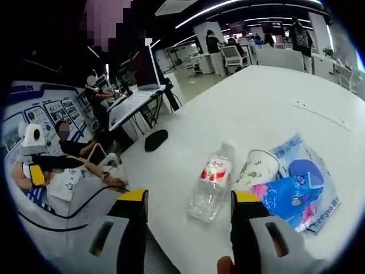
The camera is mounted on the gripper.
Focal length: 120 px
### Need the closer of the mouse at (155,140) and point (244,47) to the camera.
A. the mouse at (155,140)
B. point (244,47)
A.

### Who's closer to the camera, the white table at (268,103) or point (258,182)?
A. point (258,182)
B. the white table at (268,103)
A.

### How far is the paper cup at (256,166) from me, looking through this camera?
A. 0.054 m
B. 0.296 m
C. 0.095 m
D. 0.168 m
D.

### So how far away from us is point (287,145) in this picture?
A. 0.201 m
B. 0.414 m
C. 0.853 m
A.

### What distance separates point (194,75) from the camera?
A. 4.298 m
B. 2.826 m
A.

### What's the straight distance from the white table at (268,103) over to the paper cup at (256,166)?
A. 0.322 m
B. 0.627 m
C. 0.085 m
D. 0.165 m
A.

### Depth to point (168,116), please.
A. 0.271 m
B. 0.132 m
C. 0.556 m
C.

